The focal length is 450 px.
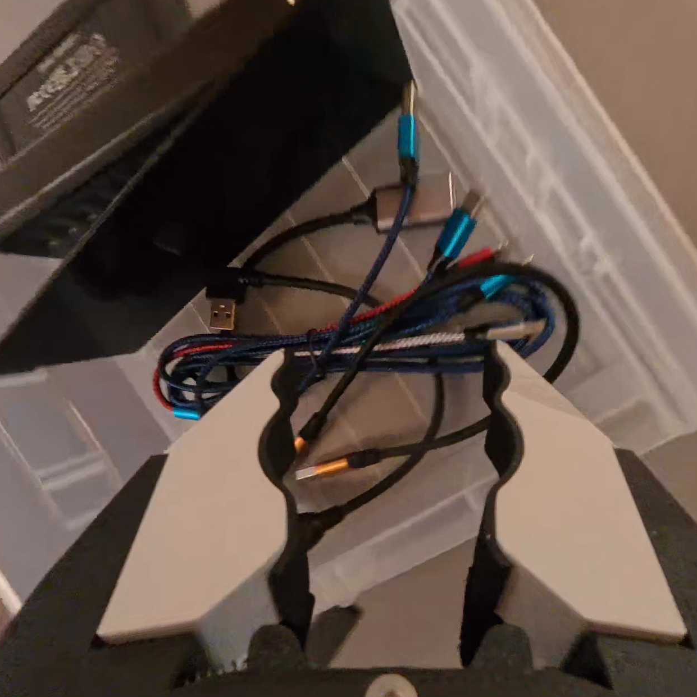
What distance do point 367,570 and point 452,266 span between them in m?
0.12

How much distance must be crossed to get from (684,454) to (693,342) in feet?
0.36

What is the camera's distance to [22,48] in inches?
8.84

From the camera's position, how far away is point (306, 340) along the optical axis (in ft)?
0.64

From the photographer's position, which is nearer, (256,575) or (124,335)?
(256,575)

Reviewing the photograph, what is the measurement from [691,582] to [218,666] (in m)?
0.07

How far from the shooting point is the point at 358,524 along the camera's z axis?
0.654 feet

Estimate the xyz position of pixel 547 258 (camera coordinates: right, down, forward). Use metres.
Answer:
(0.066, -0.029, 0.147)

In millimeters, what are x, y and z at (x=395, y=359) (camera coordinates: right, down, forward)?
(21, 6, 190)

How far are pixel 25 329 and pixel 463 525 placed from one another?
17.0 cm

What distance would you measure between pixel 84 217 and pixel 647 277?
21.7cm

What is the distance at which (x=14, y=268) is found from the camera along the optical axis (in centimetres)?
23.1

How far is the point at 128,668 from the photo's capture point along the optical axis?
0.06 metres

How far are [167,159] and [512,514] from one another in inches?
5.32

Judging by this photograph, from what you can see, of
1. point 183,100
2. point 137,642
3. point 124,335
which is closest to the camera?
point 137,642

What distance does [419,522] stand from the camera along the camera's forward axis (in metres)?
0.15

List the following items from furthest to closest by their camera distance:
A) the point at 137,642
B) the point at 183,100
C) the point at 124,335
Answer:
the point at 124,335, the point at 183,100, the point at 137,642

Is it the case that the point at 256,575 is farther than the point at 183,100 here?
No

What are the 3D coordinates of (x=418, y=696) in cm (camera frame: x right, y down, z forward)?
(0.8, 3.9, 4.6)

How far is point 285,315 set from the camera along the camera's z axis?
218 mm

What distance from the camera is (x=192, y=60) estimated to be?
16.6cm

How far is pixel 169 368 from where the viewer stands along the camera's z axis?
24.4cm
